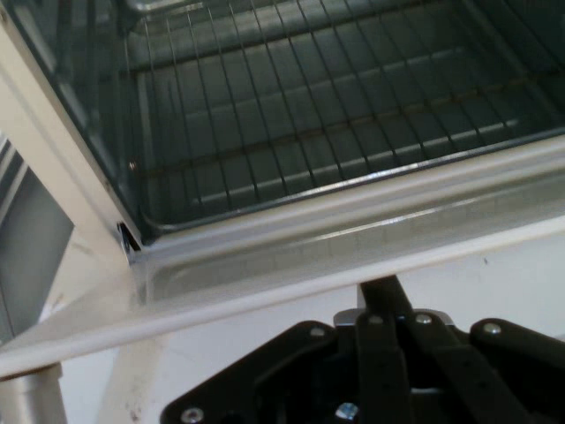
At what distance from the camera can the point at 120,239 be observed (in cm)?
36.6

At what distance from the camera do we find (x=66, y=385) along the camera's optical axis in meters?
0.41

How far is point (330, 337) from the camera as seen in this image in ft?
0.43

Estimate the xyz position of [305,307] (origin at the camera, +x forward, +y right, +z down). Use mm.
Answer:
(420, 17, 76)

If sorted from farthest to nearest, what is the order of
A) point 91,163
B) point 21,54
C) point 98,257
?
point 98,257
point 91,163
point 21,54

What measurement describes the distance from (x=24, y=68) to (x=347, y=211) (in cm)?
22.2

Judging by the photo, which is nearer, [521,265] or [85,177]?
[85,177]

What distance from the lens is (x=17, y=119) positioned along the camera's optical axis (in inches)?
10.99

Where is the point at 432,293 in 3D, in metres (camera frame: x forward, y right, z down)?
(0.412, 0.114, 0.063)

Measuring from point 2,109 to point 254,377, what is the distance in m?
0.23

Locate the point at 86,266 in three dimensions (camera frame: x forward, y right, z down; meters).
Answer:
(0.473, -0.173, 0.048)

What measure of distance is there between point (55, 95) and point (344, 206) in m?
0.20

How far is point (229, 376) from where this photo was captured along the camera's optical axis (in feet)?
0.38

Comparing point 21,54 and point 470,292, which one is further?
point 470,292

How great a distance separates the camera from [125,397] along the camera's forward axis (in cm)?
39.5

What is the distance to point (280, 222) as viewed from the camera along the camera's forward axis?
383 millimetres

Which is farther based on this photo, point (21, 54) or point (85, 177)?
point (85, 177)

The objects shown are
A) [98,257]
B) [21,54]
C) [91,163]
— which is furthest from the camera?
[98,257]

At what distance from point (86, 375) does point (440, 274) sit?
0.928 feet

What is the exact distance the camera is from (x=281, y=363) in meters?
0.12

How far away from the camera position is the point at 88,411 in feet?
1.29

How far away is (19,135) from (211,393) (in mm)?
231
